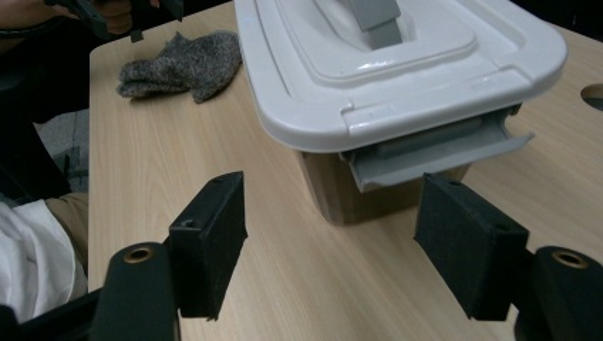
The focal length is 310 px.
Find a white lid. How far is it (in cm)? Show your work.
Pixel: (346, 95)
Endpoints: (249, 76), (558, 76)
Apparent span = 558 − 249 = 309 px
Actual span ≈ 15.8 cm
Distance = focal length × actual span ÷ apparent span = 310 × 15.8 ÷ 309 = 15.9 cm
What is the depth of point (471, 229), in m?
0.074
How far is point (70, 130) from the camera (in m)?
1.562
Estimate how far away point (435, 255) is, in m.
0.090
